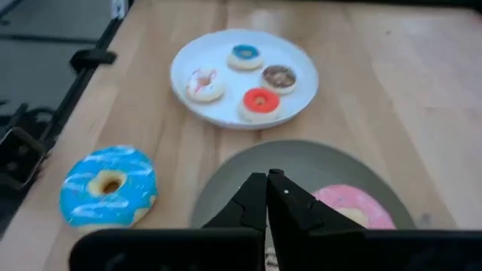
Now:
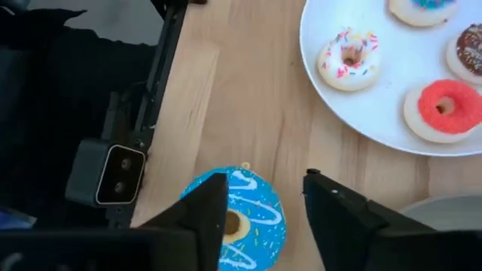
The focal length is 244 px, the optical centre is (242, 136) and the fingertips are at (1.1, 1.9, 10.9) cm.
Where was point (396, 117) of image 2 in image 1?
[236, 113]
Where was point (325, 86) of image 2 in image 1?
[191, 100]
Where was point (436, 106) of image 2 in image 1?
[256, 102]
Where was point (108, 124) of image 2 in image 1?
[12, 121]
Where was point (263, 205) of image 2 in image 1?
[137, 163]
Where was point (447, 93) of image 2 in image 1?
[258, 94]
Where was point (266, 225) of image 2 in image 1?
[139, 175]
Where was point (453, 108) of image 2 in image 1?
[264, 102]
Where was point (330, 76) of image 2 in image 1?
[192, 92]
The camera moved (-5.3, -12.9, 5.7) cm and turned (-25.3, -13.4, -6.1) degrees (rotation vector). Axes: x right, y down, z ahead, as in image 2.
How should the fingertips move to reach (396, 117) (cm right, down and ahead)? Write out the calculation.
Same point in image 1: (236, 113)
Lens distortion: small
With the camera's turn undone = (236, 113) rotated by (25.3, 13.4, 6.1) degrees = (308, -9)
Parallax in y = -9 − 117 = -126 px
Pixels from centre = -9 − 136 = -145 px
Depth = (focal length × move down − pixels from centre × move ahead) ÷ parallax = (244 × (-12.9) − (-145) × 5.7) ÷ (-126) = (-3147.6 − (-826.5)) ÷ (-126) = -2321.1 ÷ (-126) = 18.4 cm
Right of the camera = (x − centre x) × depth ÷ focal length = (396 − 242) × 18.4 ÷ 244 = 11.6 cm
Down from the camera = (y − centre y) × depth ÷ focal length = (117 − 136) × 18.4 ÷ 244 = -1.4 cm
From the fingertips = (right, down, depth) − fingertips = (11.6, -1.4, 18.4) − (1.1, 1.9, 10.9) = (10.5, -3.3, 7.5) cm
Between the fingers? no
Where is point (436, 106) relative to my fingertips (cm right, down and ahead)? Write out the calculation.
Same point in image 1: (256, 102)
Lens distortion: small
With the camera's turn undone = (256, 102) rotated by (25.3, 13.4, 6.1) degrees = (336, -24)
Parallax in y = -24 − 106 = -130 px
Pixels from centre = -24 − 136 = -160 px
Depth = (focal length × move down − pixels from centre × move ahead) ÷ parallax = (244 × (-12.9) − (-160) × 5.7) ÷ (-130) = (-3147.6 − (-912)) ÷ (-130) = -2235.6 ÷ (-130) = 17.2 cm
Right of the camera = (x − centre x) × depth ÷ focal length = (436 − 242) × 17.2 ÷ 244 = 13.7 cm
Down from the camera = (y − centre y) × depth ÷ focal length = (106 − 136) × 17.2 ÷ 244 = -2.1 cm
From the fingertips = (right, down, depth) − fingertips = (13.7, -2.1, 17.2) − (1.1, 1.9, 10.9) = (12.6, -4.0, 6.3) cm
Between the fingers? no
